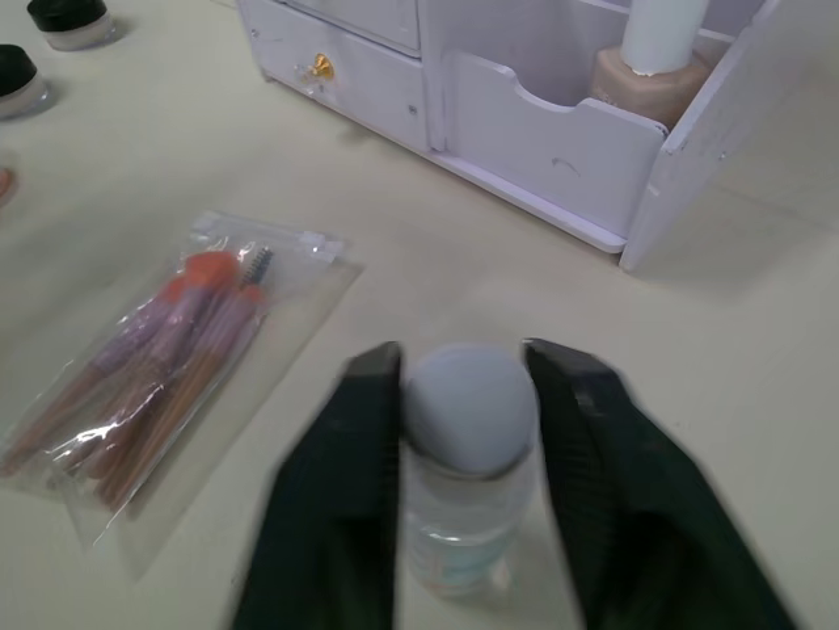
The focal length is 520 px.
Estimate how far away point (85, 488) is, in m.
0.186
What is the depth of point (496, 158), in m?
0.243
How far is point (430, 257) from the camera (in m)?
0.239
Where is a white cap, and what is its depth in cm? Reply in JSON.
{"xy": [469, 394], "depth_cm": 8.6}
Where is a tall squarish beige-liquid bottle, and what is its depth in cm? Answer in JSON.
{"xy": [650, 78], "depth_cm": 18.4}
